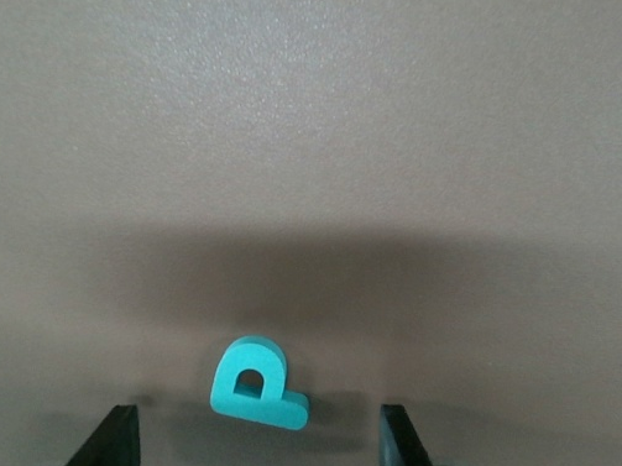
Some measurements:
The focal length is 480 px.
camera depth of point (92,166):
142 millimeters
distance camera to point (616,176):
148 millimeters
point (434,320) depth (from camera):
153 millimeters
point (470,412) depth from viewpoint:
159 millimeters
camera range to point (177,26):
137 millimeters
